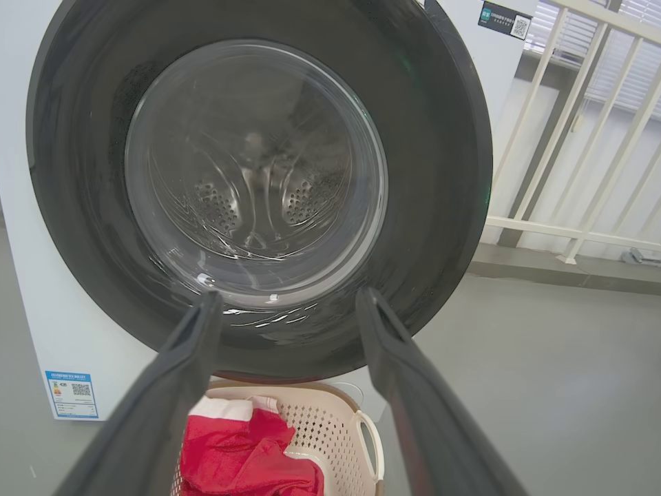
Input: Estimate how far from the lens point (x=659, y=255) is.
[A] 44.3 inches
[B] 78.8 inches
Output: [B]
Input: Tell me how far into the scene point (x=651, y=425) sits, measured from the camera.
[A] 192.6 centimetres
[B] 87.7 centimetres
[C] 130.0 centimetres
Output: [B]
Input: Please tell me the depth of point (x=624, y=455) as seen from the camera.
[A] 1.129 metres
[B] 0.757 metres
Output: [B]
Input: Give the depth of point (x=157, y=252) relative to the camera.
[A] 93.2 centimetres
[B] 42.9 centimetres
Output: [B]
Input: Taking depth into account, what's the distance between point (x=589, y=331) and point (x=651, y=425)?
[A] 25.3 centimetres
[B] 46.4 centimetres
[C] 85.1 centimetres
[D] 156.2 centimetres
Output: [B]
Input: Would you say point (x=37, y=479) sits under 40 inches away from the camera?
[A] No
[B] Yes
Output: [B]
